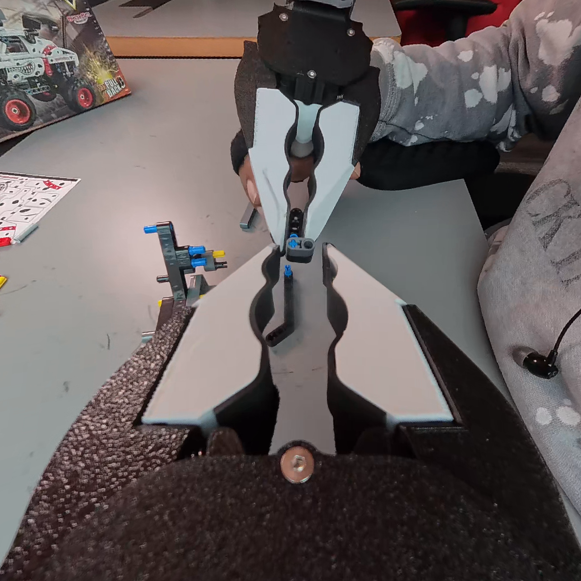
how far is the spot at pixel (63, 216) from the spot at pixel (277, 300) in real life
25.4 cm

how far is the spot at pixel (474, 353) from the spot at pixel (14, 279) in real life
37.9 cm

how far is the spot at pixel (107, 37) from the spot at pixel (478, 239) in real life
78.1 cm

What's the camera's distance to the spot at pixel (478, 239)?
25.5 cm

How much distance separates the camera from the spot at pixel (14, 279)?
26.8 cm

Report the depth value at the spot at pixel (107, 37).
58.3 cm

